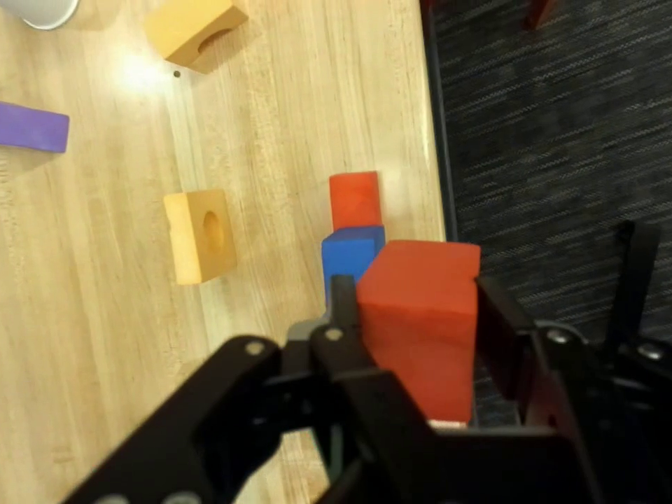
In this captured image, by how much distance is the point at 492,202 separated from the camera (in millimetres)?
1404

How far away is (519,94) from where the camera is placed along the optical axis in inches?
52.63

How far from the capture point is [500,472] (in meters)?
0.085

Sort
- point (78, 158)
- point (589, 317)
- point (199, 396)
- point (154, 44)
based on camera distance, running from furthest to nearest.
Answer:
point (589, 317), point (78, 158), point (154, 44), point (199, 396)

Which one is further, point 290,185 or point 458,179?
point 458,179

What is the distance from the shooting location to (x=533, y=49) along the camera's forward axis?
1.314 metres

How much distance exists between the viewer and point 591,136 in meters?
1.317

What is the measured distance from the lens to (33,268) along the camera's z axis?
0.533 m

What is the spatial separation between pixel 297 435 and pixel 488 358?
38.9 centimetres

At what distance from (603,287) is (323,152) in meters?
1.179

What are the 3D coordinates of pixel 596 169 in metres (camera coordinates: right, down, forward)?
(0.663, -0.210, 1.327)

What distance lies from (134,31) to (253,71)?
124mm

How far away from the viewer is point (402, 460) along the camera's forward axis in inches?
3.03

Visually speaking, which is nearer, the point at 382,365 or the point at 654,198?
the point at 382,365

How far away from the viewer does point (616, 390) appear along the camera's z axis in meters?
0.098

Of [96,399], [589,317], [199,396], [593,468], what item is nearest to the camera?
[593,468]

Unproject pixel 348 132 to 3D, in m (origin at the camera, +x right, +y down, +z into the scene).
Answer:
(0.011, -0.104, 0.446)

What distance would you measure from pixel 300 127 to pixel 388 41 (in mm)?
102

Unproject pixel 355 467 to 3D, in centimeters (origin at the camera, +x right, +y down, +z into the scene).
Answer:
(0.3, 3.6, 8.7)

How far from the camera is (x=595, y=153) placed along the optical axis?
52.01 inches

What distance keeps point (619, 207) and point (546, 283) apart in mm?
264

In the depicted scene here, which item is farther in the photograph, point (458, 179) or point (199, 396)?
point (458, 179)

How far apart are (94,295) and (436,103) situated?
3.622 ft
